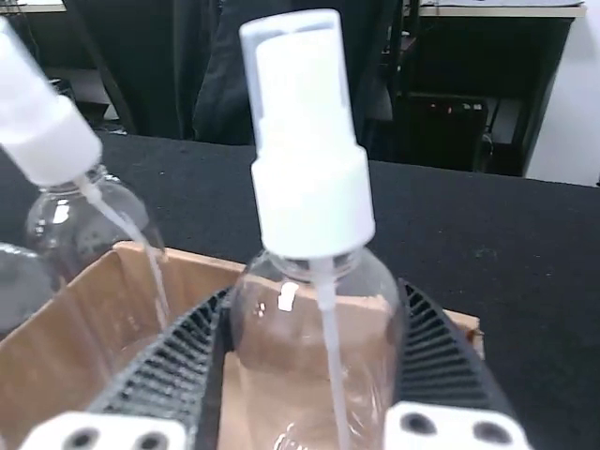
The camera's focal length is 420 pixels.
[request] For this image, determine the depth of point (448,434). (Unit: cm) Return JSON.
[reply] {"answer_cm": 7.3}
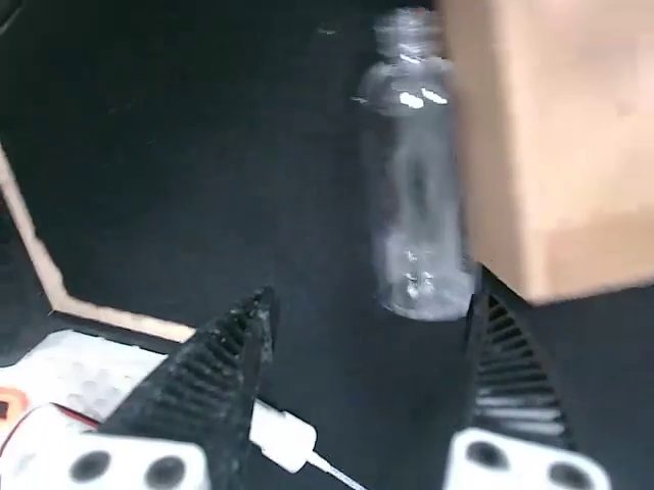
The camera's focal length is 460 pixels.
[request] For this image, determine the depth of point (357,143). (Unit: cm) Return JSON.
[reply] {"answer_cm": 19.1}
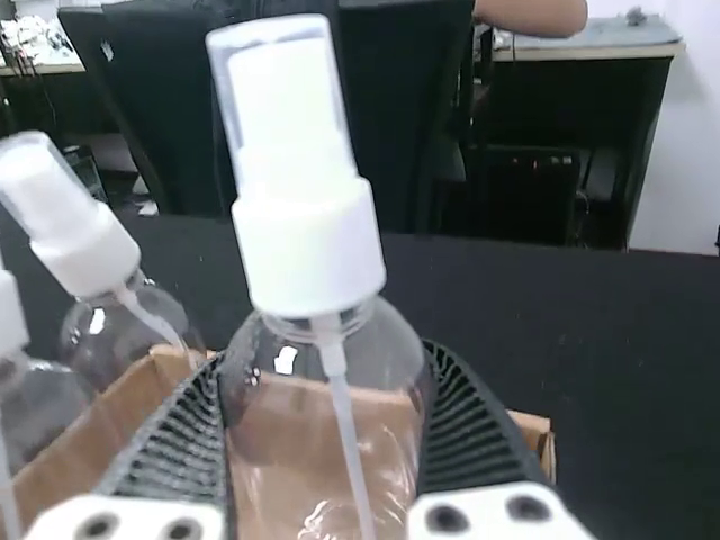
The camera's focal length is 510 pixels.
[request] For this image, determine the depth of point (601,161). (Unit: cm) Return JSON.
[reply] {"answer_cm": 149.4}
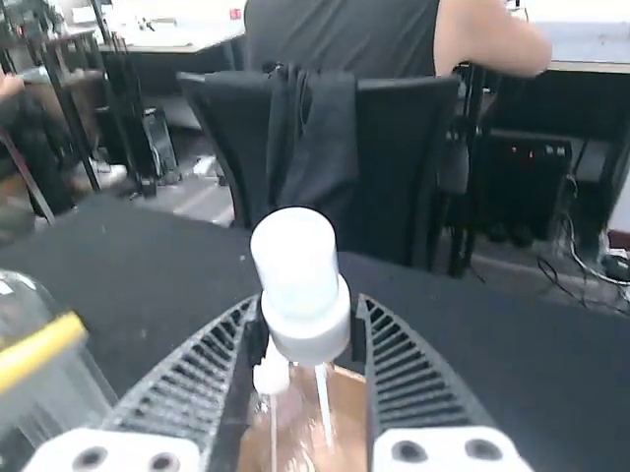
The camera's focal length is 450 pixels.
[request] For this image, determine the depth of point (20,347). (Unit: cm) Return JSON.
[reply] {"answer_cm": 17.9}
